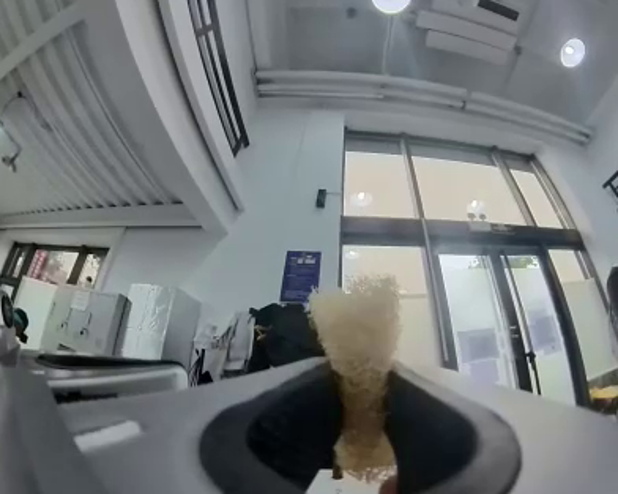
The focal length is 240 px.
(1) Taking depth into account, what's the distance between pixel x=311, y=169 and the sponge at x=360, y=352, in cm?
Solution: Around 268.1 centimeters.
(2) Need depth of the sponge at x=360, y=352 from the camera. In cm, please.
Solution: That's 8.3 centimeters.
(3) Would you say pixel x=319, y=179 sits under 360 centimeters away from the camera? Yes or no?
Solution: Yes.
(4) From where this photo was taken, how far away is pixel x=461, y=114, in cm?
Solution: Looks like 298.5 centimeters.
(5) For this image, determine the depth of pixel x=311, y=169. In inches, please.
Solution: I'd say 102.6 inches.
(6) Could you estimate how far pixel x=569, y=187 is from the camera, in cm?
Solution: That's 220.9 centimeters.
